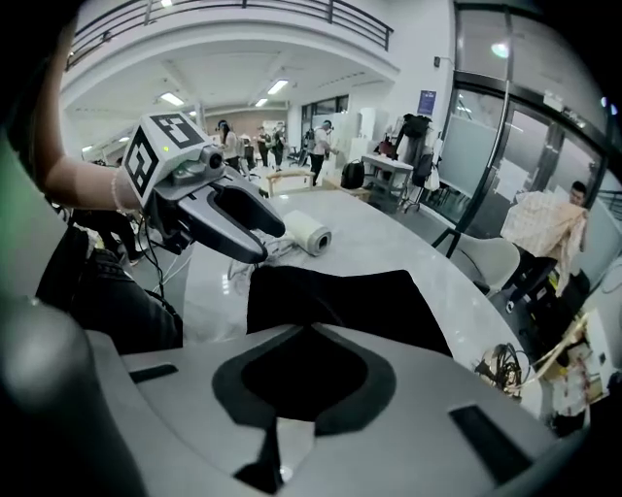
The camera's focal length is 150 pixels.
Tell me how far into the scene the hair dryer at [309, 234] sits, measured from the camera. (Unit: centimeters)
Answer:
31.1 cm
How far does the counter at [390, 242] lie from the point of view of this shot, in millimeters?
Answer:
408 mm
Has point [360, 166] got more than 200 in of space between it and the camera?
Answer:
No
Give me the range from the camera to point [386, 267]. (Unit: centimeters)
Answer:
33.3 cm
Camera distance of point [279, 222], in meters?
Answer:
0.183 m
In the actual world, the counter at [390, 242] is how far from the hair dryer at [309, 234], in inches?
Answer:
10.2 in
